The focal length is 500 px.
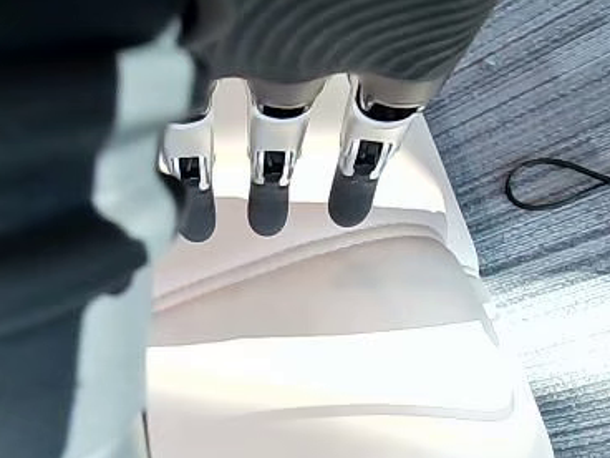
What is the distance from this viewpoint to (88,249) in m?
0.055

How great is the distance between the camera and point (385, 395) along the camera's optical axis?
22.8cm

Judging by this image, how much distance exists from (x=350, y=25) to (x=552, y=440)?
550 millimetres

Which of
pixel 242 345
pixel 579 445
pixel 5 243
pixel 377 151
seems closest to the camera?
pixel 5 243

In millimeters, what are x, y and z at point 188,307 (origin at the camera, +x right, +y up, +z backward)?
(-59, -40, -245)

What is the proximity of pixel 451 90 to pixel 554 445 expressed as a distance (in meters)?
0.385

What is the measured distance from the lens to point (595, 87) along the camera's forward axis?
0.548m

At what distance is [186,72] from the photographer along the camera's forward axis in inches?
2.49

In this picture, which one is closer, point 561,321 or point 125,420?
point 125,420

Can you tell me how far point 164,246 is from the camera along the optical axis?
66mm

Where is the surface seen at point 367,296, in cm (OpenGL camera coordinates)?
(2.9, -3.3, -24.6)

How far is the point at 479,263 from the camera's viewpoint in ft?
1.856

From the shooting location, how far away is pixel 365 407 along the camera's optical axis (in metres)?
0.224

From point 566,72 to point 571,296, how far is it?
0.734 ft

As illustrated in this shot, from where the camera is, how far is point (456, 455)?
227 mm

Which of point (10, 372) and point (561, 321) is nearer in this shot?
point (10, 372)

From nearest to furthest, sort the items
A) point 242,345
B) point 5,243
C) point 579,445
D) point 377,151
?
point 5,243
point 377,151
point 242,345
point 579,445

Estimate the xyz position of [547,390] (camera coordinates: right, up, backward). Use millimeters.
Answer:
(240, -164, -530)

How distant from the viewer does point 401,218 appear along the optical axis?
0.966ft

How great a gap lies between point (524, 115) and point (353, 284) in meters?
0.405

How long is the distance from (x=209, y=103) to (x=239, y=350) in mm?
149

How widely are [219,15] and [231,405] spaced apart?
0.651 ft
